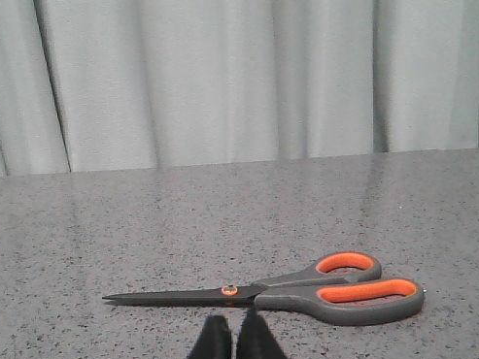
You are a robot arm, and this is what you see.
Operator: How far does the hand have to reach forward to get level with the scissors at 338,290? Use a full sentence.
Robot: The approach-axis offset between the TCP and the scissors at 338,290 is 16.6 cm.
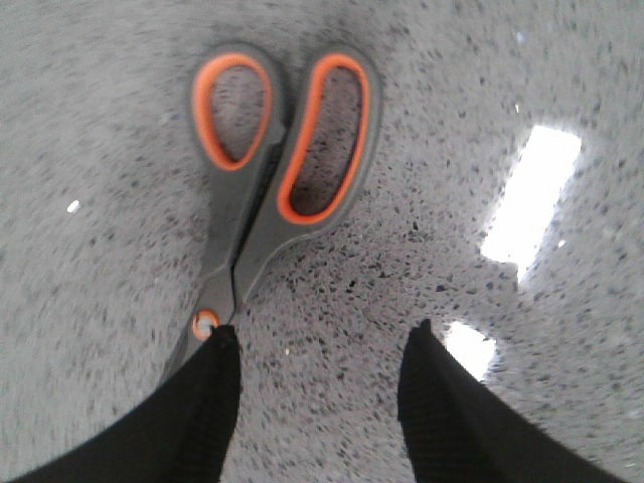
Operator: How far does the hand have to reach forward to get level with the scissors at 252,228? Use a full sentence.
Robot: The approach-axis offset between the TCP and the scissors at 252,228 is 8.4 cm.
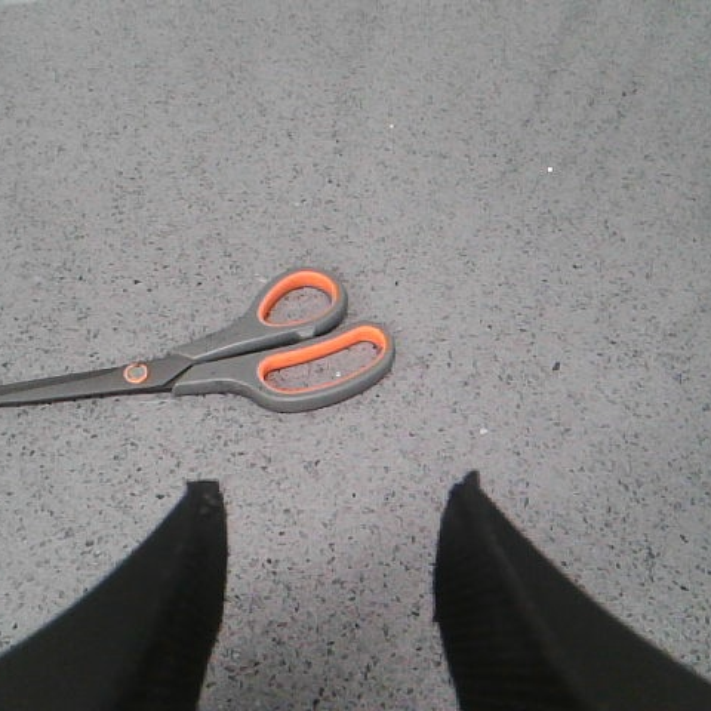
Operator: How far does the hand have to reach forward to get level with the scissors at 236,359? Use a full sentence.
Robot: The approach-axis offset between the TCP and the scissors at 236,359 is 21.4 cm.
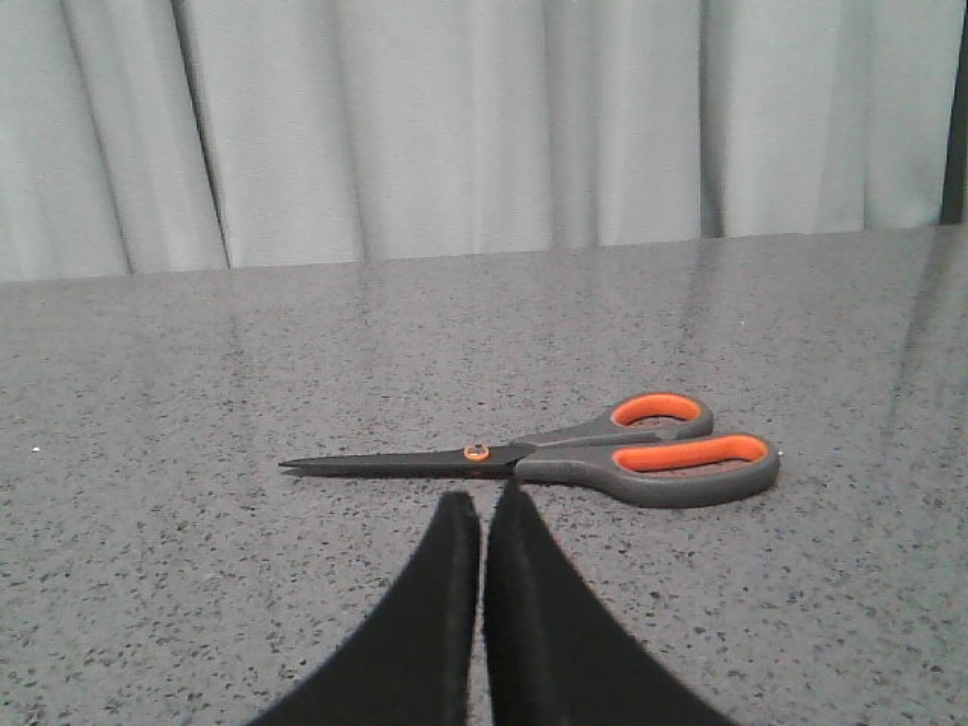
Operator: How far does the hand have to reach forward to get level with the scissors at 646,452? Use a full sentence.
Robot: The approach-axis offset between the TCP and the scissors at 646,452 is 16.6 cm.
